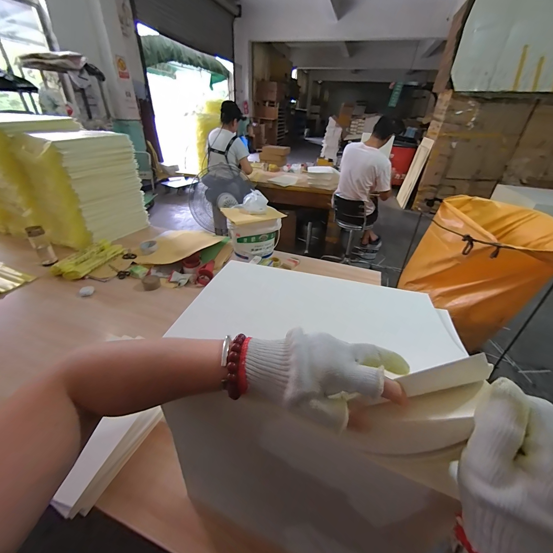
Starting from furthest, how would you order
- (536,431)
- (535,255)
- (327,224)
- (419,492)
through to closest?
(327,224)
(535,255)
(419,492)
(536,431)

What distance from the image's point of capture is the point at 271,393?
234mm

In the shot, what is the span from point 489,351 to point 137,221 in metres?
2.439

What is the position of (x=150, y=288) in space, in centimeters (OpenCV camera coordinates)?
(-56.2, 5.3, 113.2)

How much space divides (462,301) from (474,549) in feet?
5.250

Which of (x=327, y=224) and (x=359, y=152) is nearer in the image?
(x=359, y=152)

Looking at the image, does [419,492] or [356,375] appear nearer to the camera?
[356,375]

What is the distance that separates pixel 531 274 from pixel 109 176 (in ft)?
7.234

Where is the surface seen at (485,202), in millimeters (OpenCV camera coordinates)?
(1445, -511, 1753)

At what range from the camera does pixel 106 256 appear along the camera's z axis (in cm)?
129.9

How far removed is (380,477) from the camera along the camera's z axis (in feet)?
0.868

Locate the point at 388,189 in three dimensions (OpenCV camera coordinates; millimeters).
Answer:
(931, -720, 2110)

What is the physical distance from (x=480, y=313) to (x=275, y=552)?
1.552 metres

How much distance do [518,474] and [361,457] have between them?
0.438 feet

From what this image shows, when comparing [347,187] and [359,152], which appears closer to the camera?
[359,152]

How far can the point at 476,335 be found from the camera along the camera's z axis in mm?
1507

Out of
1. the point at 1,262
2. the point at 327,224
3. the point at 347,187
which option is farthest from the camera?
the point at 327,224

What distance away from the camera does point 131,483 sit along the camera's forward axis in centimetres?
54.5

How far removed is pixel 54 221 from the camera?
52.82 inches

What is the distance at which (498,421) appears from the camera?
177mm

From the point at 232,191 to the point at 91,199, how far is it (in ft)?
4.604

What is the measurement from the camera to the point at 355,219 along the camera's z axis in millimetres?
2346

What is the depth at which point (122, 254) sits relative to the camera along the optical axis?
135.8 centimetres
